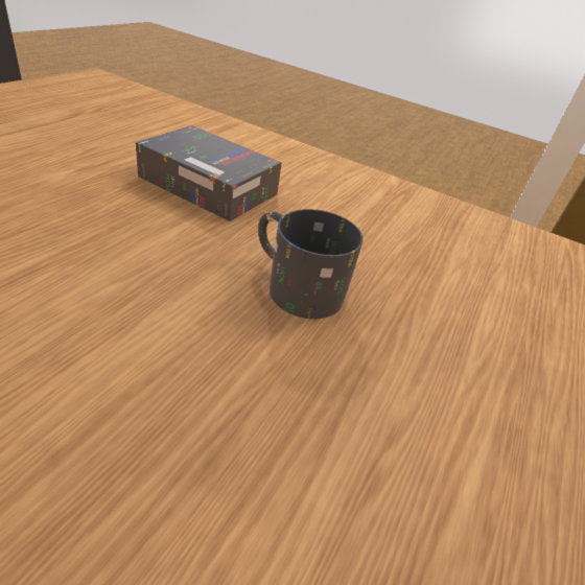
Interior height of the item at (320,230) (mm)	73 millimeters
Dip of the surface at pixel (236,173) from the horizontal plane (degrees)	0 degrees
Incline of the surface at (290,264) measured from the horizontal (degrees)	90 degrees
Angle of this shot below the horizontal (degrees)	39 degrees
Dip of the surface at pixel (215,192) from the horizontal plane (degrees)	90 degrees
